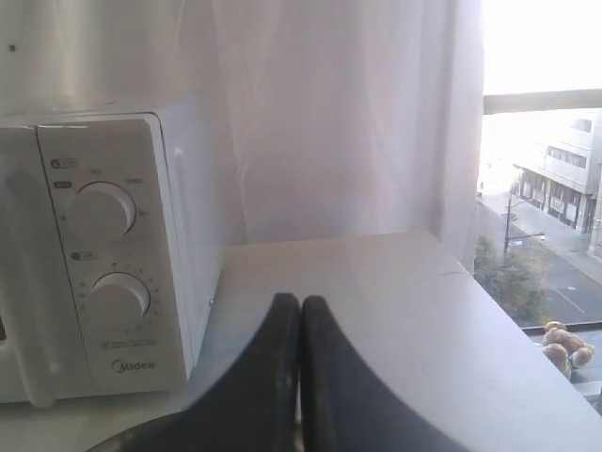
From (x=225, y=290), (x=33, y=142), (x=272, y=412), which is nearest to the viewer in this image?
(x=272, y=412)

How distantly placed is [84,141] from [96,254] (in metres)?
0.09

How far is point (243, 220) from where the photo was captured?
0.81m

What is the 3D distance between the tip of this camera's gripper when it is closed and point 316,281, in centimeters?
52.8

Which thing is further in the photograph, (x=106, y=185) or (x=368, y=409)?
(x=106, y=185)

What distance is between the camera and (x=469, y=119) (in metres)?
0.81

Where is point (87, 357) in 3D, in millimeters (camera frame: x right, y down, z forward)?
(-181, 127, 398)

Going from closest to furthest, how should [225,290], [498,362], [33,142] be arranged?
[33,142] → [498,362] → [225,290]

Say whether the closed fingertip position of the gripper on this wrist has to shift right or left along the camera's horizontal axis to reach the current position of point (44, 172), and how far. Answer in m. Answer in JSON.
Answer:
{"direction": "left", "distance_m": 0.182}

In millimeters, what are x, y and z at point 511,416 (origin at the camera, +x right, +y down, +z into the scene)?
(176, 173, 390)

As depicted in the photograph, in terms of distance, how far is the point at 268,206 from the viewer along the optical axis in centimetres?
80.8

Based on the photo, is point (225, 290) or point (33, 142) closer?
point (33, 142)

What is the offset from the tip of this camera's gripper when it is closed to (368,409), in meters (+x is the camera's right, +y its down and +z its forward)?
(0.011, -0.002, -0.050)

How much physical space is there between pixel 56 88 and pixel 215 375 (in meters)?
0.45

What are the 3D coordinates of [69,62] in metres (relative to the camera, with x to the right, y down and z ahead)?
(-0.312, -0.197, 0.634)

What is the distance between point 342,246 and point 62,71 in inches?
18.96

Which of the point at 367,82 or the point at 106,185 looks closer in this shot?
the point at 106,185

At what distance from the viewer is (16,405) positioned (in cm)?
43.4

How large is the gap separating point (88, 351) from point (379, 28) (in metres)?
0.60

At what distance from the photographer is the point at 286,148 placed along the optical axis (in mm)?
777

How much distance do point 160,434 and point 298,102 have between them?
72.2 centimetres

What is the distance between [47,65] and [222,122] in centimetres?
24.8

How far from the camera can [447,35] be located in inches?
30.27

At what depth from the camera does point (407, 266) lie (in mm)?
676

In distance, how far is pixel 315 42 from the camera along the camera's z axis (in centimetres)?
72.3

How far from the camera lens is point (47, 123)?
0.33 metres

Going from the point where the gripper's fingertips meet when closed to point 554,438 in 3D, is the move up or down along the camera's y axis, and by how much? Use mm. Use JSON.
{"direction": "down", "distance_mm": 148}
